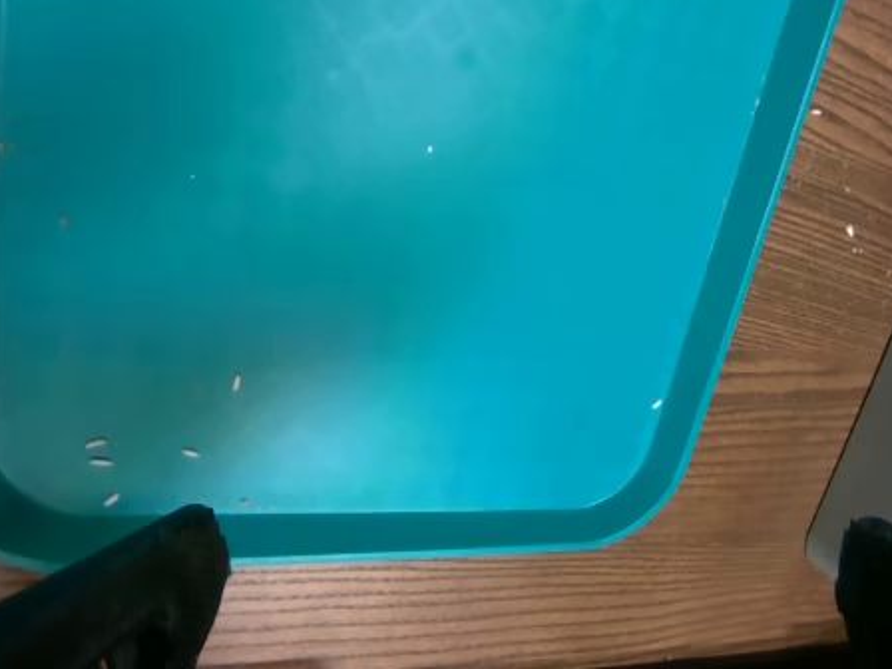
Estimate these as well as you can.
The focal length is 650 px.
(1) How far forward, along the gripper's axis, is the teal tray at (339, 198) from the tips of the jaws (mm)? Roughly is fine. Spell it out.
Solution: one hundred fifty-nine millimetres
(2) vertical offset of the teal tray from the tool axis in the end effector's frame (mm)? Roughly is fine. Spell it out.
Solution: six millimetres up
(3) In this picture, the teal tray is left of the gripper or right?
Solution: left
